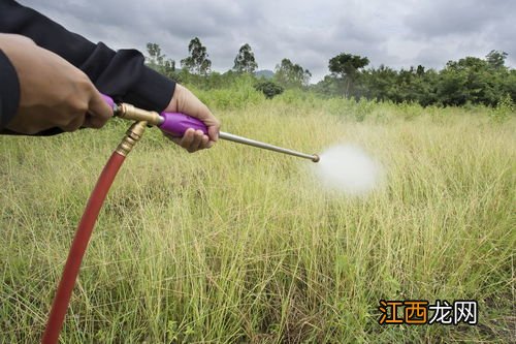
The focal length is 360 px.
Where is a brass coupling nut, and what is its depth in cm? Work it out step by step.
Position in the image: (131, 137)
Edges: (120, 154), (143, 121)
Apparent size = √((143 - 120)² + (154 - 121)²) = 40 px
True size ≈ 6.2 cm
Distance = focal length × true size / apparent size = 360 × 6.2 / 40 = 55.8 cm
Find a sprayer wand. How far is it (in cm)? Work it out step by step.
Position in the image: (187, 123)
Edges: (104, 98), (317, 158)
Apparent size = √((317 - 104)² + (158 - 98)²) = 221 px
True size ≈ 39.5 cm
Distance = focal length × true size / apparent size = 360 × 39.5 / 221 = 64.3 cm
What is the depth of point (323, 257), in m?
0.967
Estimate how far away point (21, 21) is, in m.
0.670
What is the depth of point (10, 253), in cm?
97.9
